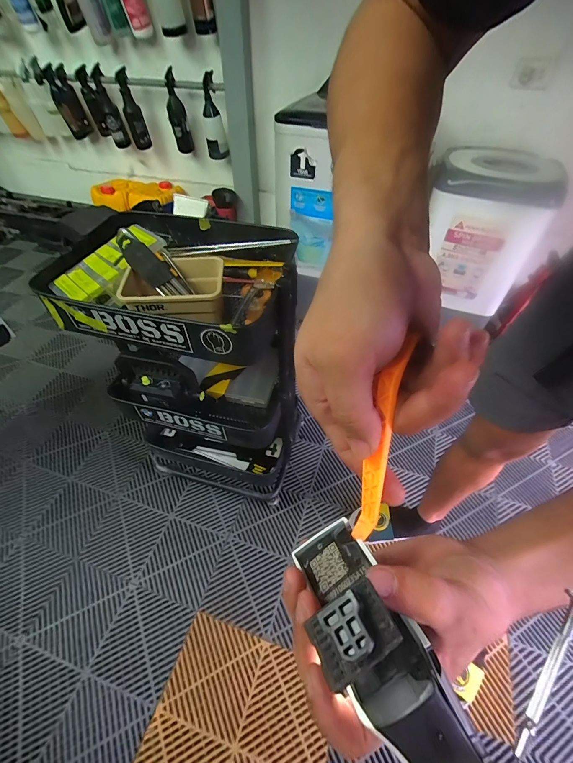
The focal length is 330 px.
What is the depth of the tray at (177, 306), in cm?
54.5
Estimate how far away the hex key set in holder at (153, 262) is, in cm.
54.5
